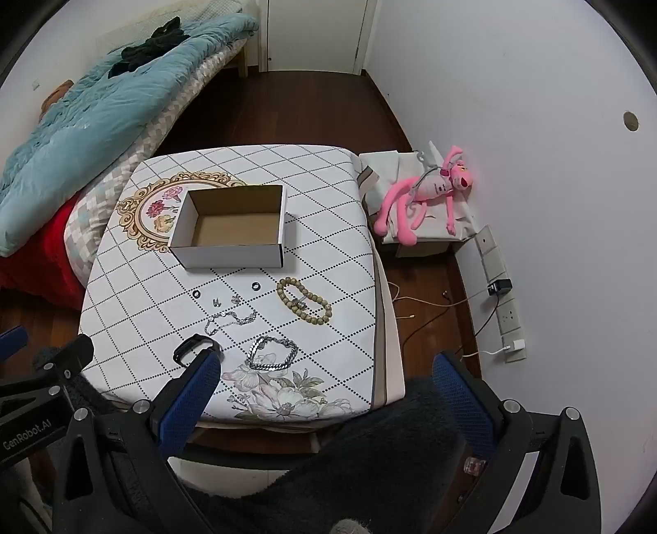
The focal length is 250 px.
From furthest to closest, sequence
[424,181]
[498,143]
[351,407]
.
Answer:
[424,181] > [498,143] > [351,407]

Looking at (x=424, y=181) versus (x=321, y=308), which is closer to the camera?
(x=321, y=308)

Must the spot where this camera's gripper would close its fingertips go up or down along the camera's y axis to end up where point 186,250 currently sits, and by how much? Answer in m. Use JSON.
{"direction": "up", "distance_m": 0.079}

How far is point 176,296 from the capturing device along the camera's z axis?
1.198 ft

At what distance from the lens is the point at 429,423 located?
0.272 meters

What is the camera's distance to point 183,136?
3.842ft

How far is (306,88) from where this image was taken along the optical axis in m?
1.524

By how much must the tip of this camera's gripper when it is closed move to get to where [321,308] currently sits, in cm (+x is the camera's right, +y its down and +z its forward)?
(-0.8, 0.8, 25.7)

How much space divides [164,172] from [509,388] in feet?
3.656

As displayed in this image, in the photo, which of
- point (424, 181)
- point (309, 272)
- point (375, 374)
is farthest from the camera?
point (424, 181)

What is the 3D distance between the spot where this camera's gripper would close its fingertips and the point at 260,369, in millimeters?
247

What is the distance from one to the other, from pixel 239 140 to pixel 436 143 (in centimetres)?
100.5

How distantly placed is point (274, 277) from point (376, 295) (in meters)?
0.168

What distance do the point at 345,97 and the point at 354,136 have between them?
1.794ft

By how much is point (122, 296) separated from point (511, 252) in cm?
94.4

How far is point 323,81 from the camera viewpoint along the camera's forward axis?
64.03 inches

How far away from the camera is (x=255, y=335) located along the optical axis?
1.173 ft

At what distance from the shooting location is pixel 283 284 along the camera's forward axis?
390 mm

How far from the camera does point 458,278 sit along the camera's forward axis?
87.0 centimetres

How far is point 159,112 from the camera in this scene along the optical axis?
22.13 inches

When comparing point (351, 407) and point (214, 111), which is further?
point (214, 111)

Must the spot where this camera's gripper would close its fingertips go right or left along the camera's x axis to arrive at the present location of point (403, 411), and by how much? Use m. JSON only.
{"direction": "right", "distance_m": 0.108}

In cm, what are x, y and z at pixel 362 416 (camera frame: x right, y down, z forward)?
(5.4, 20.5, 33.7)

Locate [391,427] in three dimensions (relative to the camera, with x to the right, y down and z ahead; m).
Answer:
(0.087, 0.196, 0.287)

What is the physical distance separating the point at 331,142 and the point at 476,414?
140.8cm

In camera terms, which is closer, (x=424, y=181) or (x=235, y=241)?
(x=235, y=241)

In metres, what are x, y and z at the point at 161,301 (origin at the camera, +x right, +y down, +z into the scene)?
(-0.276, 0.037, 0.358)
